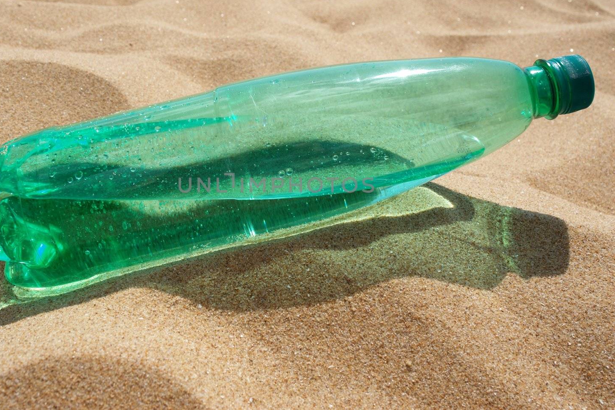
Q: Tell me the width of the plastic bottle cap in the real world.
(A) 3 centimetres (B) 6 centimetres
A: A
Q: The bottle neck, length end to end? Measure in cm. A rough figure will do.
A: 3 centimetres.
